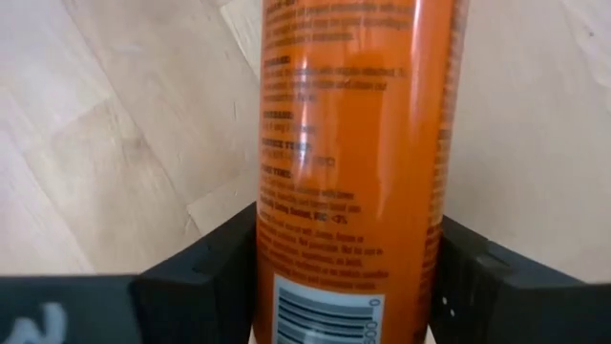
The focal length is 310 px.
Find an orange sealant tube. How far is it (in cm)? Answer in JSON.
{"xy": [361, 58], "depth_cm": 5.8}
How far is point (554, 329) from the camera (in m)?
0.05
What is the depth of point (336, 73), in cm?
5.9
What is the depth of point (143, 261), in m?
0.11
